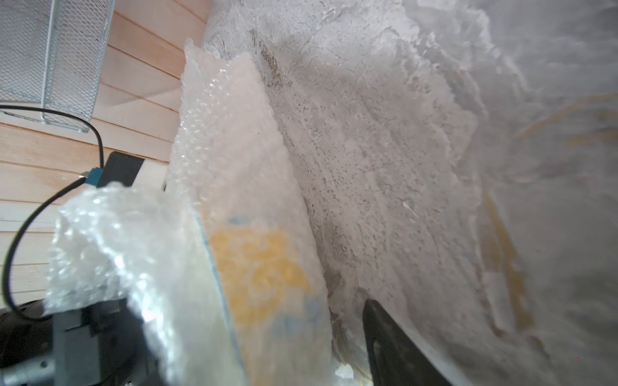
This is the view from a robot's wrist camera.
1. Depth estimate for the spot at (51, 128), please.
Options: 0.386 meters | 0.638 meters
0.386 meters
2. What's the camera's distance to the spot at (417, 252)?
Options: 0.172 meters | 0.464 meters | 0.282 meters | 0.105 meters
0.105 meters
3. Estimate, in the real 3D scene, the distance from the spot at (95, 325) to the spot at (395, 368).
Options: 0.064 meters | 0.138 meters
0.138 meters
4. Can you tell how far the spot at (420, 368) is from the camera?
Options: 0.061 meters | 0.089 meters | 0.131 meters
0.061 meters
